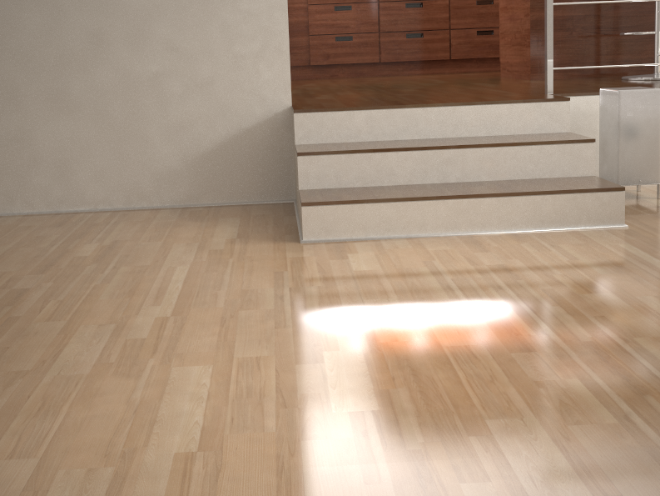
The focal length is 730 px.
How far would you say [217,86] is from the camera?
10.7ft

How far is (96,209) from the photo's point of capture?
3364 mm

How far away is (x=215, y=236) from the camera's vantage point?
2.85 metres

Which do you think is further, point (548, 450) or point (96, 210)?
point (96, 210)

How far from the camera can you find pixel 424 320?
6.37 feet

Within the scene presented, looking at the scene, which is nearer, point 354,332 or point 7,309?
point 354,332

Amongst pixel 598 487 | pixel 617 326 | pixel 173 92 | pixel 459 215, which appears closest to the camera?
pixel 598 487

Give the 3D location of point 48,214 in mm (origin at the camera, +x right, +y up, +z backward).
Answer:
(-1301, 151, -3328)

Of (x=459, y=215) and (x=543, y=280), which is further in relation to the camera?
(x=459, y=215)

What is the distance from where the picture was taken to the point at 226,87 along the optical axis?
3.27m

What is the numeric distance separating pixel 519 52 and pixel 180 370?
12.6 ft

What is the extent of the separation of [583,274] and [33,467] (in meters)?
1.62

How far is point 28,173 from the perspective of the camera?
3.30 m

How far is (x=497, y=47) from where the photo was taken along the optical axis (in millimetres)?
6242

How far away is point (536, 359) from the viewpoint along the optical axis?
66.9 inches

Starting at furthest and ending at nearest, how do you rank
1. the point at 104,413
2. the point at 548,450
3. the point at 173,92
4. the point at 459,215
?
1. the point at 173,92
2. the point at 459,215
3. the point at 104,413
4. the point at 548,450

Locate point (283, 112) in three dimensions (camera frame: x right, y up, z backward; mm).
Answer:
(-215, 622, -3320)

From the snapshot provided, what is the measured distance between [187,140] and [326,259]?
1174mm

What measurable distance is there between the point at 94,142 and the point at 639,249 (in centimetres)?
231

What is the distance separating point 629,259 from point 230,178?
1.76 metres

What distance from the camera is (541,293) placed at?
2.12m

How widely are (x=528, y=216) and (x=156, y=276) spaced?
1366mm

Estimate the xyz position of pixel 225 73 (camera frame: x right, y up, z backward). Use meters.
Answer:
(-0.48, 0.79, -3.25)
